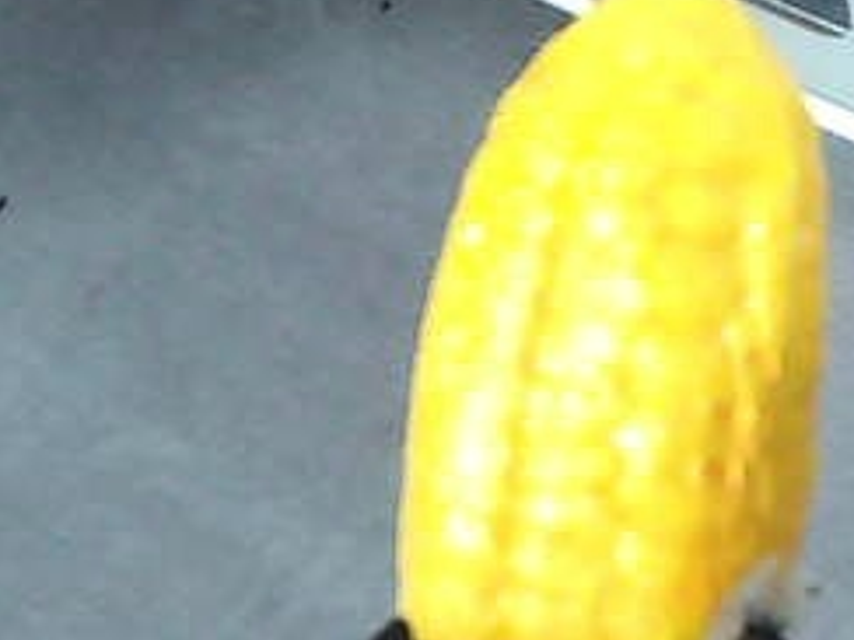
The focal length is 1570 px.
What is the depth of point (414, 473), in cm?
12.4
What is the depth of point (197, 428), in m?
0.407
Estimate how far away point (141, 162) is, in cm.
43.6
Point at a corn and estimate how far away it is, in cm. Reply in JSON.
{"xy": [610, 442], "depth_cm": 11.6}
